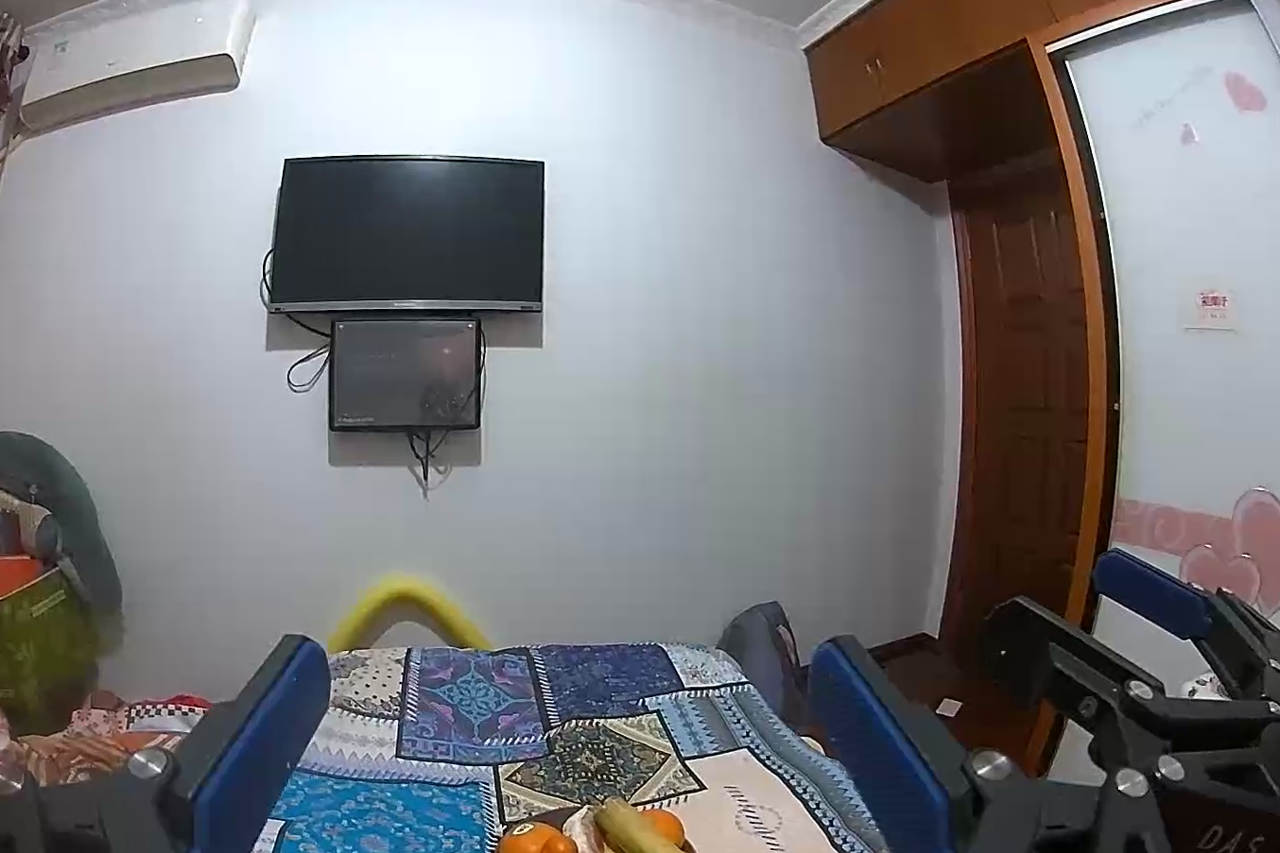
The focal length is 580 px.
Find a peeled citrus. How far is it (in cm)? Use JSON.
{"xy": [587, 843], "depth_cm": 43.4}
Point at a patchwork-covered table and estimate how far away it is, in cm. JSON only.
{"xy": [380, 848], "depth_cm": 46.5}
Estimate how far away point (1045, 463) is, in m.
1.56
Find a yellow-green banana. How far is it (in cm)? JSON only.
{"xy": [647, 843], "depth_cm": 42.9}
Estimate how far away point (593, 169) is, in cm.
155.0
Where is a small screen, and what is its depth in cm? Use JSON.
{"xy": [406, 375], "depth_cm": 141.0}
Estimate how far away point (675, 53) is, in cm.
157.2
